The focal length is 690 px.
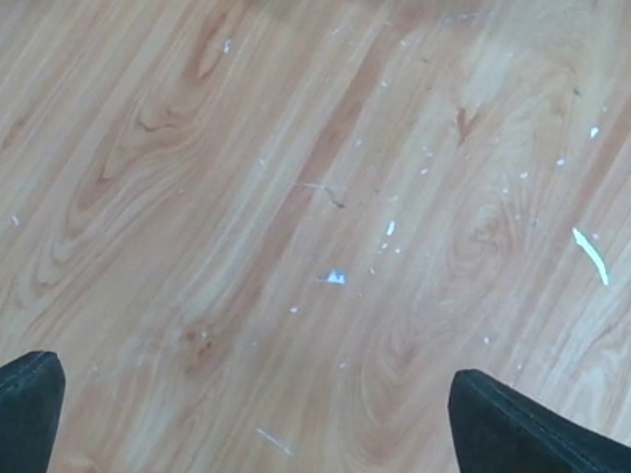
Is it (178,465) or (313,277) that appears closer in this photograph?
(178,465)

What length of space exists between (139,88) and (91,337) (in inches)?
6.10

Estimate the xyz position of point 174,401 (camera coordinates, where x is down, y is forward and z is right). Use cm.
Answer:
(8.9, 36.3, -7.6)

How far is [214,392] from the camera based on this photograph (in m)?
0.36

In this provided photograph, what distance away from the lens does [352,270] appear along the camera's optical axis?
0.38 m

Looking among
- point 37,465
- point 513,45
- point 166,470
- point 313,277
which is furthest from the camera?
point 513,45

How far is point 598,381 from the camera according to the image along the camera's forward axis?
0.36 m

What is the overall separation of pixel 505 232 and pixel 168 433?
0.698ft

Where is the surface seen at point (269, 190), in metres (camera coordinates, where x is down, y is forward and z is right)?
(-0.025, 0.399, -0.028)

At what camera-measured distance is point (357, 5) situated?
0.43 m

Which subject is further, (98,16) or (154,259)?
(98,16)

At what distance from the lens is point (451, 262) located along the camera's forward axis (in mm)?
382

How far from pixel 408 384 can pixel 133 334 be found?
0.15 metres

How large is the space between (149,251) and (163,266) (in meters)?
0.01

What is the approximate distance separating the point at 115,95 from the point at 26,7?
0.09m

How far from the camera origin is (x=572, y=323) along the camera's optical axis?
37.0 cm

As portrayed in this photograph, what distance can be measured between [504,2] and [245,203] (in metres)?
0.20

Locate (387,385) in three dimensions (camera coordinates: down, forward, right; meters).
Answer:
(0.079, 0.363, 0.037)

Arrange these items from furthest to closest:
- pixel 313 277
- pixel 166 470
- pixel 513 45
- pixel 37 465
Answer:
1. pixel 513 45
2. pixel 313 277
3. pixel 166 470
4. pixel 37 465

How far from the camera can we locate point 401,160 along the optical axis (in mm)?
401

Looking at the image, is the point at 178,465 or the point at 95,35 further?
the point at 95,35

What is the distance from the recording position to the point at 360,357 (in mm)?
368

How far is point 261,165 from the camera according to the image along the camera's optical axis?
40.3cm
